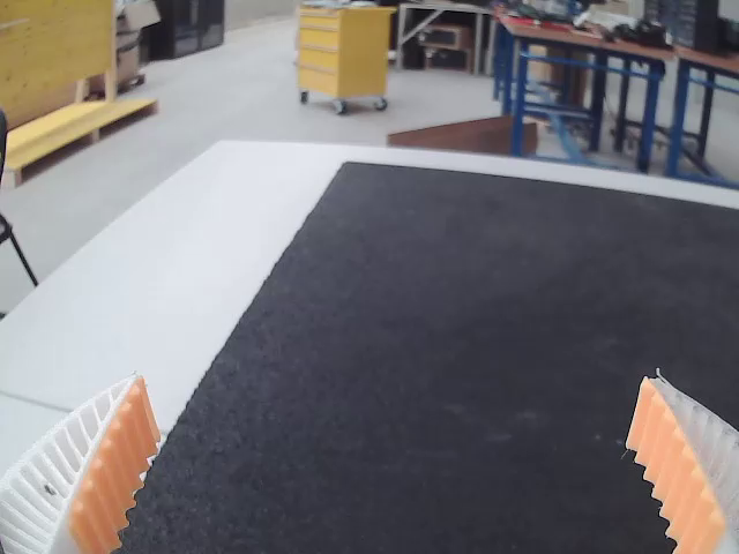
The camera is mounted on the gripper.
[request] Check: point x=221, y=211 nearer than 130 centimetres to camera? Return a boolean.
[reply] True
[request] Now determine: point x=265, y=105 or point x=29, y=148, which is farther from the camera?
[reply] Point x=265, y=105
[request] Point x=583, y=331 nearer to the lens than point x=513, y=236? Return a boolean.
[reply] True
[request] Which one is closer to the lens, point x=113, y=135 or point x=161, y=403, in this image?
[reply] Point x=161, y=403
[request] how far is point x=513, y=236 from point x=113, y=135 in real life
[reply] Roughly 296.2 centimetres
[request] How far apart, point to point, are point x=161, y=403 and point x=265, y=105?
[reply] Roughly 313.7 centimetres
